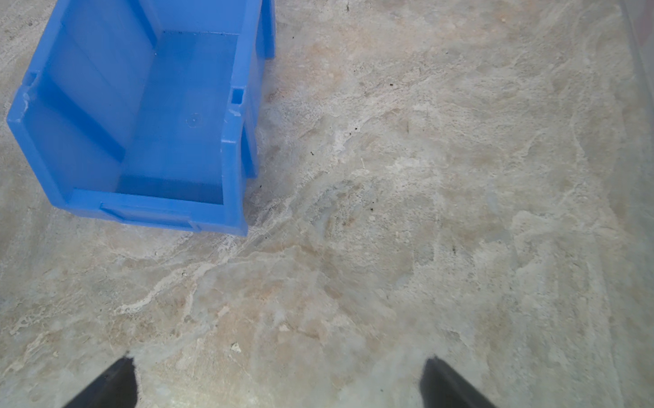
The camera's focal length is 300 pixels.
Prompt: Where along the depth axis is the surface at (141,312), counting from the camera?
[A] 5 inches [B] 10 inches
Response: B

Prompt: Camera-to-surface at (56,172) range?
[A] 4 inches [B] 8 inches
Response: B

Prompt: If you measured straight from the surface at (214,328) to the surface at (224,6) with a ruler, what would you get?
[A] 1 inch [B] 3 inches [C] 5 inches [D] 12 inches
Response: D

